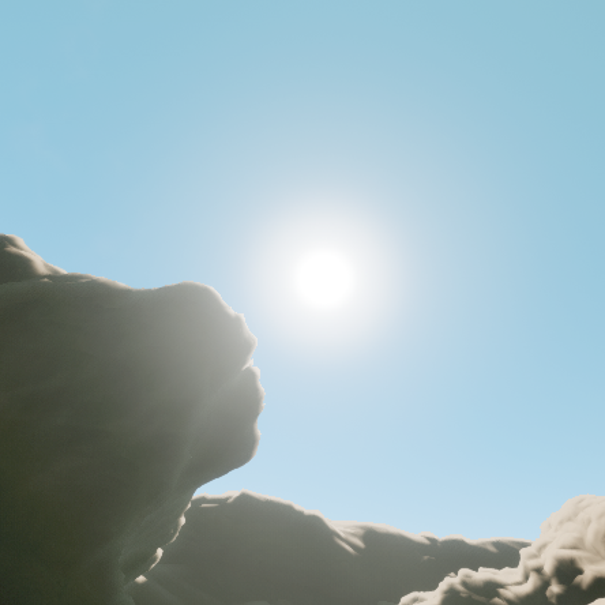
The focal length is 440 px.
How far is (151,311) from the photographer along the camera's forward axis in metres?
21.1

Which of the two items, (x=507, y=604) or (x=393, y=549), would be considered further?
(x=393, y=549)

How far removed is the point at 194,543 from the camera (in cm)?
4827

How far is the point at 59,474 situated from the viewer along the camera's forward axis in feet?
49.2

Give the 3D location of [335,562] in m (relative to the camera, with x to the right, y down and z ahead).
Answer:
(3.65, 30.79, 51.28)

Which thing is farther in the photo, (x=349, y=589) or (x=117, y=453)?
(x=349, y=589)

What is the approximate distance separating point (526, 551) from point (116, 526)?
32.2 m

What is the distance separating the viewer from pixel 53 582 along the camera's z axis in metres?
12.4

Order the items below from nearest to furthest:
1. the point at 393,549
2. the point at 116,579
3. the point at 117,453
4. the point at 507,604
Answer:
the point at 116,579 < the point at 117,453 < the point at 507,604 < the point at 393,549

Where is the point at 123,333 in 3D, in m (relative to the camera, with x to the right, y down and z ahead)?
(-7.79, 1.38, 18.05)

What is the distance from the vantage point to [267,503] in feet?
165

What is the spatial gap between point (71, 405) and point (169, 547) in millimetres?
41356

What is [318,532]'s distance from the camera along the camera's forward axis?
168 ft

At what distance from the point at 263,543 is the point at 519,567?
27.3m

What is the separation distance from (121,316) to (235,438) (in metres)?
10.4

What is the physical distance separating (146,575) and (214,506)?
37.0ft

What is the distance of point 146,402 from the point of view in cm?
1775

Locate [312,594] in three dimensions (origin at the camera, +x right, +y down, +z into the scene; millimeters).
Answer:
(870, 32278, 47441)

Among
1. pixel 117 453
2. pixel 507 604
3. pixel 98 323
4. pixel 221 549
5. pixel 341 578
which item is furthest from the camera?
pixel 341 578

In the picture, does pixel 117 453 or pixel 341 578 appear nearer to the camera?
pixel 117 453

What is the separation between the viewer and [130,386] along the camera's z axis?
17.2m

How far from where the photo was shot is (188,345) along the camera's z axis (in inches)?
761

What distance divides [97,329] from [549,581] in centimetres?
3369
